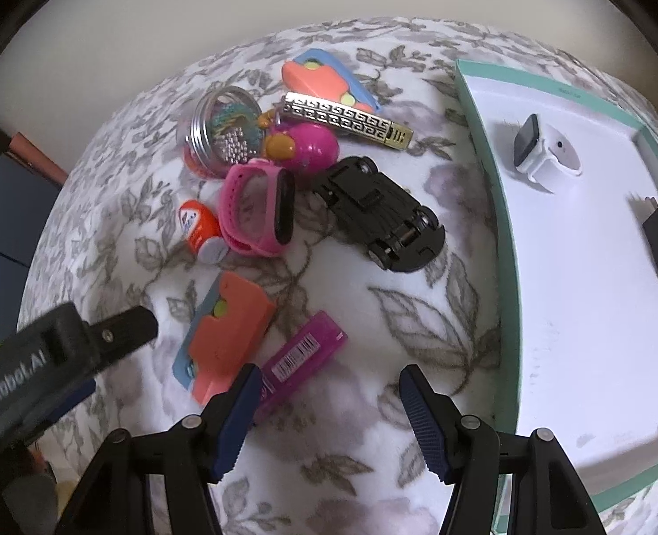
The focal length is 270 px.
Prompt: What is the distance between the camera and the purple case at (299, 361)? (Unit: centimeters)
Response: about 12.7cm

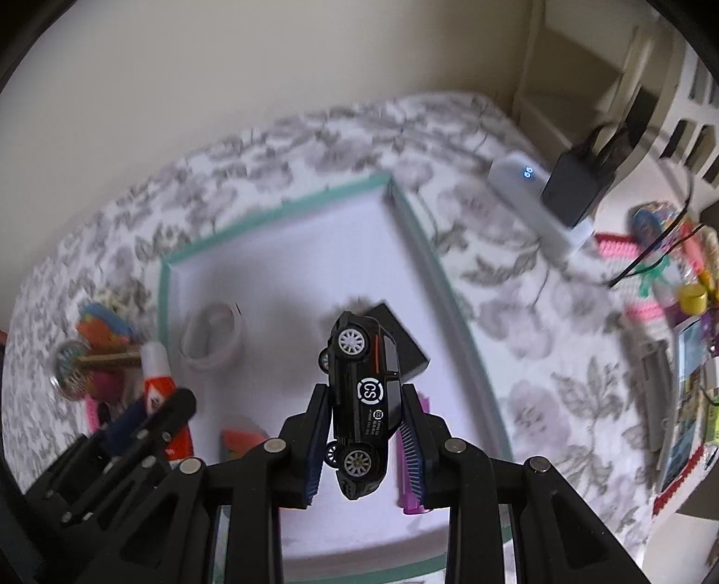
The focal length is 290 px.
Prompt: What is the distance between the camera and the black toy car at (365, 403)? (Unit: centimeters)
Response: about 9.9cm

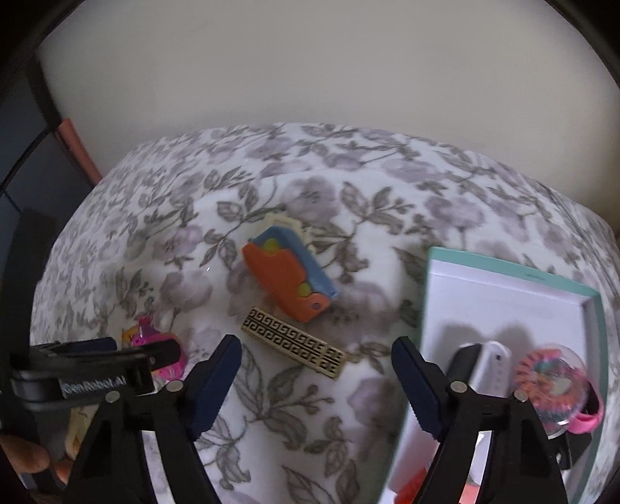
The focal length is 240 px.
Prompt: What is the distance between the camera and the spot at pixel (453, 194)? (Unit: centimeters)
Response: about 23.0cm

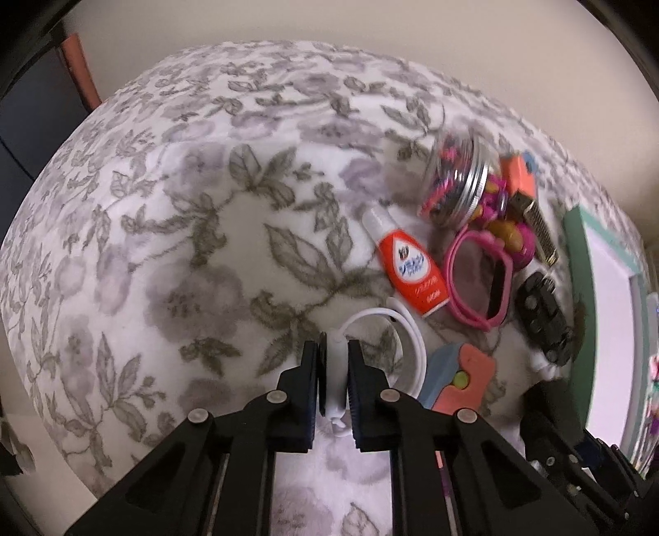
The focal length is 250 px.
Prompt: What is the distance between the camera and the spot at pixel (543, 327)? (Unit: centimeters)
Response: about 12.7cm

